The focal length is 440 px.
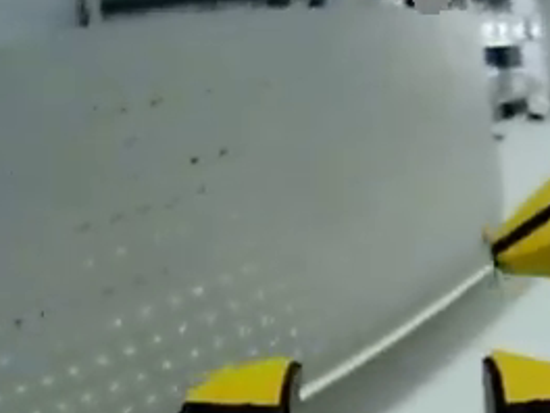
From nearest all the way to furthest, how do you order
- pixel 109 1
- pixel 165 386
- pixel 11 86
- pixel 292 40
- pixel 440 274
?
pixel 11 86, pixel 165 386, pixel 292 40, pixel 440 274, pixel 109 1

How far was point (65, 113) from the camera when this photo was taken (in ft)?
0.969

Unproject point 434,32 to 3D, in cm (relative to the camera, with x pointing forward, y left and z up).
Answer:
(47.7, -18.6, 20.9)

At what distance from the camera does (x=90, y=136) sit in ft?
1.009

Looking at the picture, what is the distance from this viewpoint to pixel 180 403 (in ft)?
1.186

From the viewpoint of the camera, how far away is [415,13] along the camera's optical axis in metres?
0.458

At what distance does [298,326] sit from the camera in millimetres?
418

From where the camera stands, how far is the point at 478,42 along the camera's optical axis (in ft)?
1.719

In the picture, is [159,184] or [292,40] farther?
[292,40]

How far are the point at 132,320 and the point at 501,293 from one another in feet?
1.440

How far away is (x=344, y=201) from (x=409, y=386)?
0.197m

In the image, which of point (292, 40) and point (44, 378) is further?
point (292, 40)

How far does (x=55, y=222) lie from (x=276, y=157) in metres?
0.196

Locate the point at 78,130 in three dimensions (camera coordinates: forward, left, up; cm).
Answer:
(30.2, 14.8, 5.0)

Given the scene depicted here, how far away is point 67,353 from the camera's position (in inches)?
12.20

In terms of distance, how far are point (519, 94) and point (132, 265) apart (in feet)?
13.778

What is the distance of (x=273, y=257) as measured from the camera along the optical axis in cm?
39.8

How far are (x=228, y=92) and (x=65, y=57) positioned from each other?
13.9 centimetres

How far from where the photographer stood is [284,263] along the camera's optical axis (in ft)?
1.325

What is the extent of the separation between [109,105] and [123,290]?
139 millimetres

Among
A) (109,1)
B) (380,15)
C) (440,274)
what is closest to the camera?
(380,15)

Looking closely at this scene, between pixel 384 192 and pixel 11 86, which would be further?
pixel 384 192

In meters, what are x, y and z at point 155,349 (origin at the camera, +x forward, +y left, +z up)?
(0.348, 0.104, -0.118)
